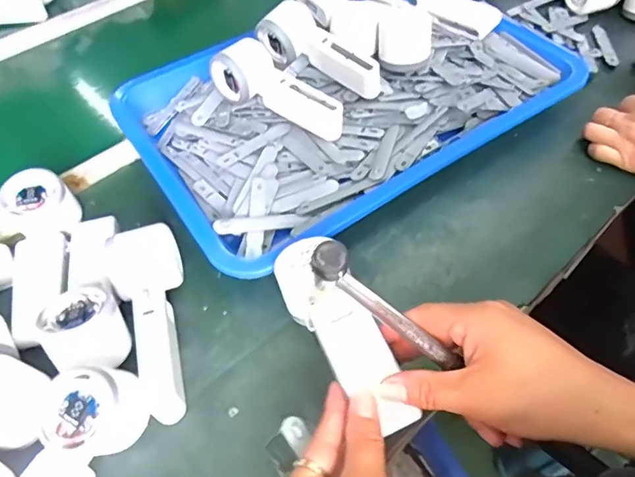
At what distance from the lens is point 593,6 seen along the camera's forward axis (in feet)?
2.20

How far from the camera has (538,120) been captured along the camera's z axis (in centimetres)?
55.3

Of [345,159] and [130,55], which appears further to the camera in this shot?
[130,55]

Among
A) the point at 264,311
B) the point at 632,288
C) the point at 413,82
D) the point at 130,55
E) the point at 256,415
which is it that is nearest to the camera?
the point at 256,415

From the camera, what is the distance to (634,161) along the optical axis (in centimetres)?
48.7

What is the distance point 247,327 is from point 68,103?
0.81m

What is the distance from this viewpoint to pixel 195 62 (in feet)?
2.03

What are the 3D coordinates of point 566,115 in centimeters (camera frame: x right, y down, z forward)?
(27.8, -13.7, 55.0)

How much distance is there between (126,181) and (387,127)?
294mm

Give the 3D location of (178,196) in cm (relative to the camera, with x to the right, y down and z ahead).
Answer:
(-13.3, -4.1, 47.1)

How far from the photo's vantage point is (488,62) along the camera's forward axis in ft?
1.96

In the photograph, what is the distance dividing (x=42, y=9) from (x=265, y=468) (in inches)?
31.78

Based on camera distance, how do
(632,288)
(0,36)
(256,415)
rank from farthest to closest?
(0,36) → (632,288) → (256,415)

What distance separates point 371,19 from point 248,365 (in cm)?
47.3

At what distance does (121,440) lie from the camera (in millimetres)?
356

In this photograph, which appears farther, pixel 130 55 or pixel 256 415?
pixel 130 55

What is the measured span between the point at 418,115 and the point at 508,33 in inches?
7.36

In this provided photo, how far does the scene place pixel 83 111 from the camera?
3.389ft

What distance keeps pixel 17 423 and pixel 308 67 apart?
463 millimetres

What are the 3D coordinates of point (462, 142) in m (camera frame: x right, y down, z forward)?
(0.150, -0.099, 0.510)

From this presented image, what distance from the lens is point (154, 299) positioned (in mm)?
392

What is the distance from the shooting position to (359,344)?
1.122 ft

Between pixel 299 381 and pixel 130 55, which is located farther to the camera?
pixel 130 55
